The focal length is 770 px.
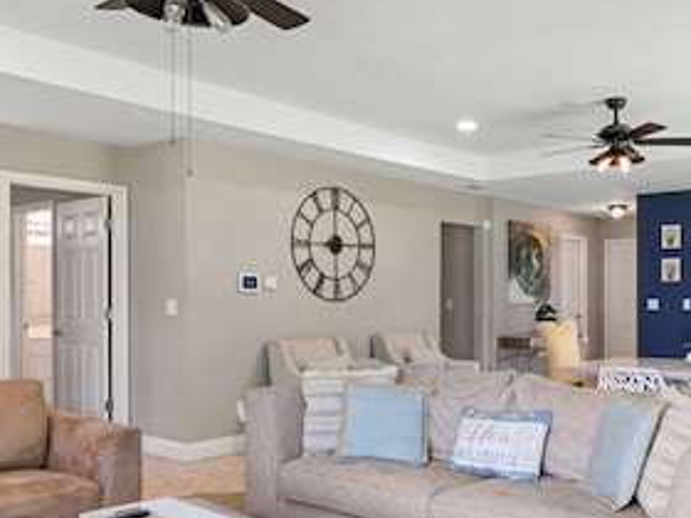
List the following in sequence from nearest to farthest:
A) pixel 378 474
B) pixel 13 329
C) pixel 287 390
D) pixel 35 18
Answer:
pixel 378 474
pixel 287 390
pixel 35 18
pixel 13 329

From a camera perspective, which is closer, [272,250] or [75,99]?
[75,99]

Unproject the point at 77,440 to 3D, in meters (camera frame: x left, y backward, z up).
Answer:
(1.14, -3.46, -0.80)

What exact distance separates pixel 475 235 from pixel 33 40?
5.29 metres

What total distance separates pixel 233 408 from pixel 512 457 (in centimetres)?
353

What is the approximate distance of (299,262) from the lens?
260 inches

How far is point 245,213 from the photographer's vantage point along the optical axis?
6235mm

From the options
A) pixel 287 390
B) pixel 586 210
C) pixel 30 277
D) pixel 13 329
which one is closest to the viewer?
pixel 287 390

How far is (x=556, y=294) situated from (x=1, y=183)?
21.6 feet

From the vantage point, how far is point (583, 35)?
406 centimetres

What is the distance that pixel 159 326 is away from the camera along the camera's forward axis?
6.03 m

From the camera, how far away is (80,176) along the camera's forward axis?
6.13 meters

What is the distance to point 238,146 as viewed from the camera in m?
6.14

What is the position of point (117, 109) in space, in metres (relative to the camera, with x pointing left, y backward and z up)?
(1.35, -5.09, 0.88)

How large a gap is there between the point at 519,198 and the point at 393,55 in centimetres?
460

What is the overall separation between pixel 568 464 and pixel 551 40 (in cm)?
237

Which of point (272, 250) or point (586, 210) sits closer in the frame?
point (272, 250)

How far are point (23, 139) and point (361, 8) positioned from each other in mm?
2997

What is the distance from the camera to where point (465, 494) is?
2.72m

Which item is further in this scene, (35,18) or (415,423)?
(35,18)

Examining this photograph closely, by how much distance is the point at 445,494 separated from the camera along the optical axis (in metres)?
2.76

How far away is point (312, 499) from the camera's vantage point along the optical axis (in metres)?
3.23

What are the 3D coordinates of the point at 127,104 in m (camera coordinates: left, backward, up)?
(1.26, -4.96, 0.88)
